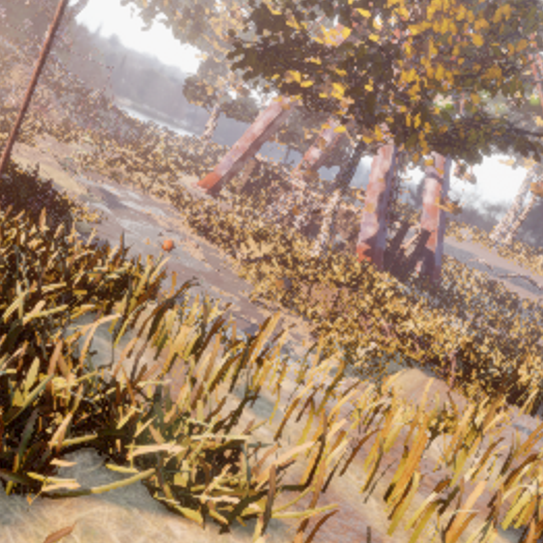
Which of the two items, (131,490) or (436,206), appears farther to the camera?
(436,206)

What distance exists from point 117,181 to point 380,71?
18775mm

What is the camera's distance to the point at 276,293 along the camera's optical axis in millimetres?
28534

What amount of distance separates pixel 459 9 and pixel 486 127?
18.7 feet

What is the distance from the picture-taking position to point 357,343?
2175 centimetres

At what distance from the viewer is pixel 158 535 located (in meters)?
6.44

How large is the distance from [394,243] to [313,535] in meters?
37.8

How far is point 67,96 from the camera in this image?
197ft

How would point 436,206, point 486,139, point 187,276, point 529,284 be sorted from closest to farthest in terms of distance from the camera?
point 187,276 → point 486,139 → point 436,206 → point 529,284

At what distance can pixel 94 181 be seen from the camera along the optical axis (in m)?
35.4

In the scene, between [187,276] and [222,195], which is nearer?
[187,276]

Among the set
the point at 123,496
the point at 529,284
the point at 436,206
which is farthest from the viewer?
the point at 529,284

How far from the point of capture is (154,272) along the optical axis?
12411 millimetres

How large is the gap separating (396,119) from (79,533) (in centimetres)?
2412

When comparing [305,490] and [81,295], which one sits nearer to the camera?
[305,490]

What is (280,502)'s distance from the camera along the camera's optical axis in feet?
26.9

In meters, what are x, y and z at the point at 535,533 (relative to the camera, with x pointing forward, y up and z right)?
(9.12, -3.16, 3.13)

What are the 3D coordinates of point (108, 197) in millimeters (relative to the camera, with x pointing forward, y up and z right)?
(32521, 3792, -8360)

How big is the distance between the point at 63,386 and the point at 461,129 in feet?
82.7

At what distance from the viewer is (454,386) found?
752 inches

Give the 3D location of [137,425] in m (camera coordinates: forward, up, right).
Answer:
(7.56, -1.73, -1.57)

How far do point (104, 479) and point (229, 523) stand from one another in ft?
4.37

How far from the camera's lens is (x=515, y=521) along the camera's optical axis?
11.3 meters
